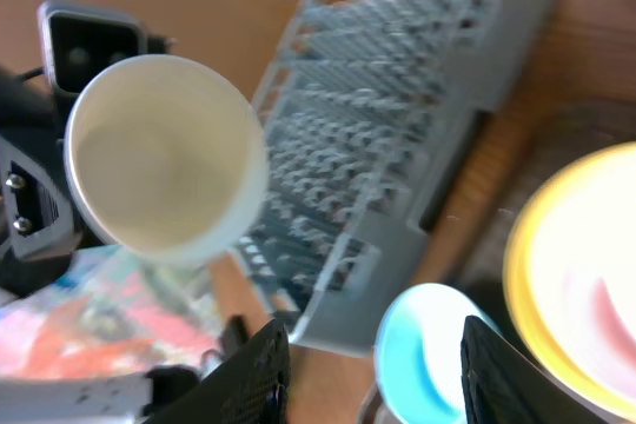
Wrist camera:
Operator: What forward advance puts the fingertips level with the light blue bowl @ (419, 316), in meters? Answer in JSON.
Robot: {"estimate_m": 0.227}
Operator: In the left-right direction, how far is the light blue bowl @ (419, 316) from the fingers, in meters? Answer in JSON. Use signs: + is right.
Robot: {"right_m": 0.050}
